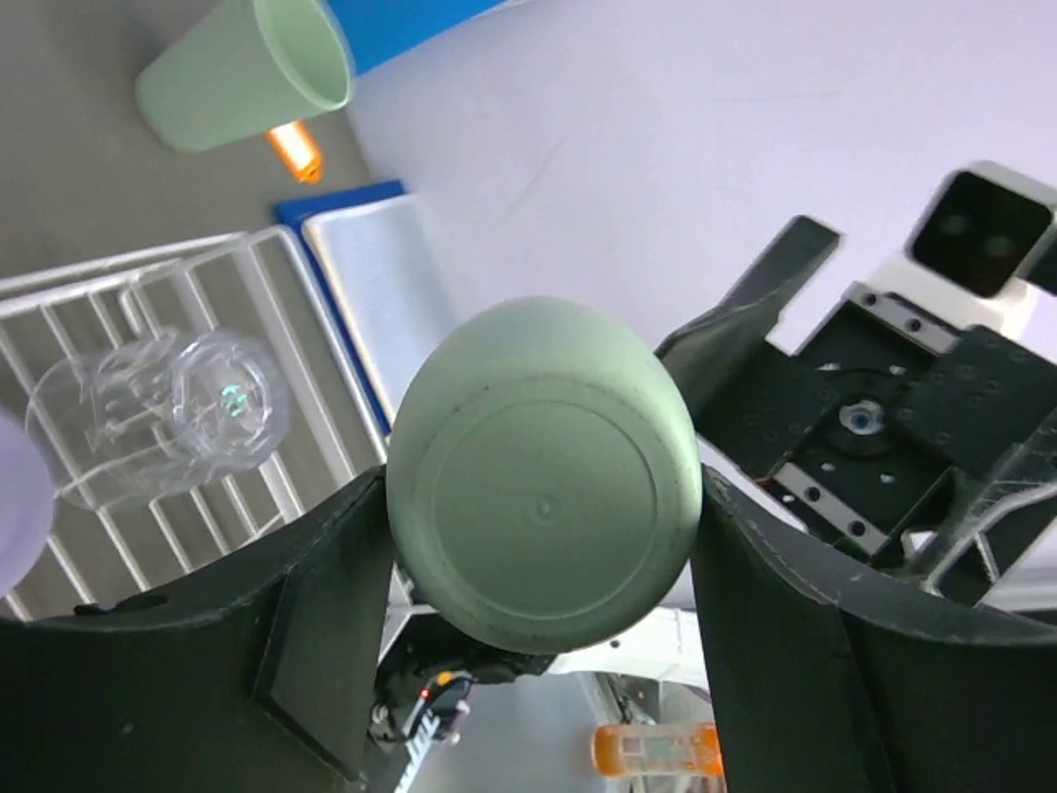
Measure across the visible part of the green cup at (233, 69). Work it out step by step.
Actual size ≈ 14.6 cm
Endpoints: (138, 100), (341, 35)
Size in pixels = √((341 - 138)² + (100 - 35)²) = 213 px
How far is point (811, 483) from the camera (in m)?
0.252
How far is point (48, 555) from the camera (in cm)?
31.3
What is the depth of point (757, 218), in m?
0.666
